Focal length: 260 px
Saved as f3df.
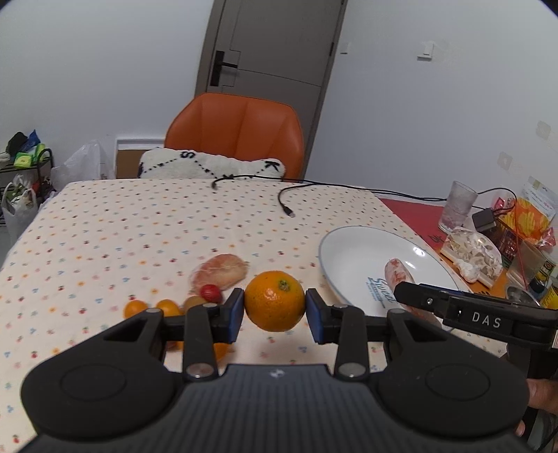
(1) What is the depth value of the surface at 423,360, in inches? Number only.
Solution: 2.3
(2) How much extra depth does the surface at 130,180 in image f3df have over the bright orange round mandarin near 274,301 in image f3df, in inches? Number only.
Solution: 12.3
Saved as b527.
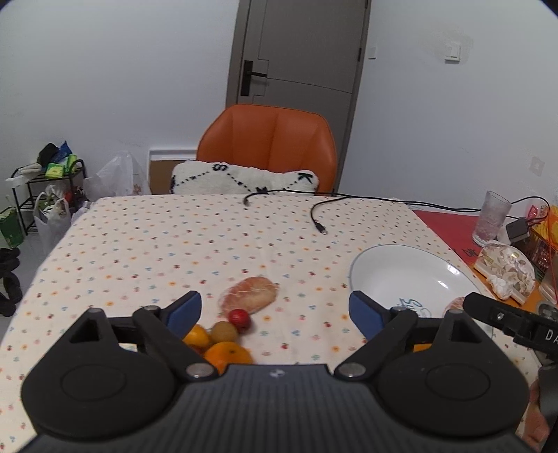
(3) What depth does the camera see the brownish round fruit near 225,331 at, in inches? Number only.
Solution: 8.6
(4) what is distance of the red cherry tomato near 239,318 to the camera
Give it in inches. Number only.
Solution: 9.4
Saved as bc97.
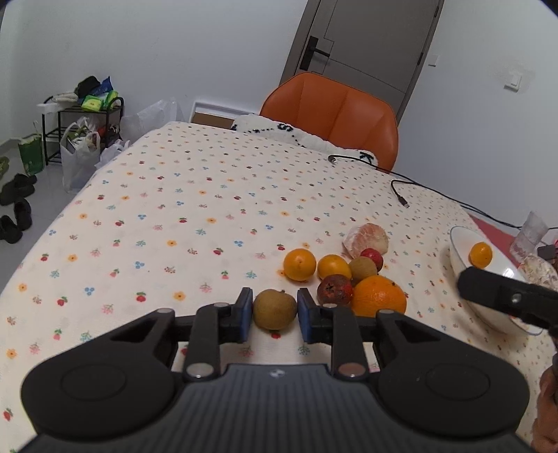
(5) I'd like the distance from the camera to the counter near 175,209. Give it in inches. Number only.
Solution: 9.0
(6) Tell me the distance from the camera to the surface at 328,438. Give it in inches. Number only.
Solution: 1.5
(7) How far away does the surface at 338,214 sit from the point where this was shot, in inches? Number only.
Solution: 12.3
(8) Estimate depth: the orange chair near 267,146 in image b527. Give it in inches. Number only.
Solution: 35.0
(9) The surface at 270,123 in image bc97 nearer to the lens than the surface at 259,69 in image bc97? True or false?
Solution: True.
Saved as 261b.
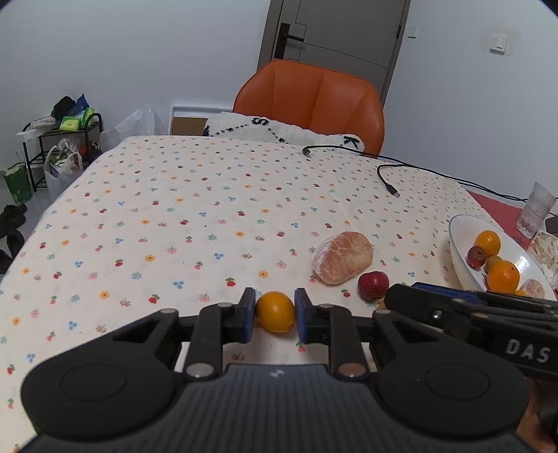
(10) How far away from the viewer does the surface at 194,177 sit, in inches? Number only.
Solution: 11.7
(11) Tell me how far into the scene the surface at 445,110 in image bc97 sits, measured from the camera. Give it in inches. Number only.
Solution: 45.5
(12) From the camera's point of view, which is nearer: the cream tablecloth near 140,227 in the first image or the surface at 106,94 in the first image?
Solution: cream tablecloth near 140,227 in the first image
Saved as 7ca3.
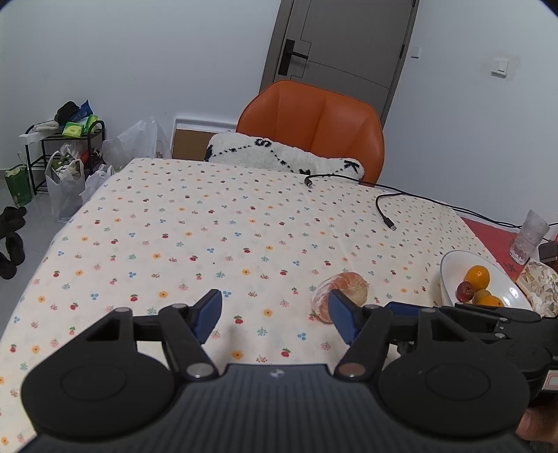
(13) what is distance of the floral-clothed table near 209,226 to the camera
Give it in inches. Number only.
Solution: 11.5
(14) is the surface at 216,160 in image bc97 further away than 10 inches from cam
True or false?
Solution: True.
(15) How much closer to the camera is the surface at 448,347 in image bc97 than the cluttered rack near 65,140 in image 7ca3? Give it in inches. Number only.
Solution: 42.5
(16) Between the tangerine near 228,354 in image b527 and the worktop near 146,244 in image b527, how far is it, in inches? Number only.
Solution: 9.3
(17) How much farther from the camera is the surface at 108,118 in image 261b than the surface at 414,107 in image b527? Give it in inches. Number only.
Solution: 9.7
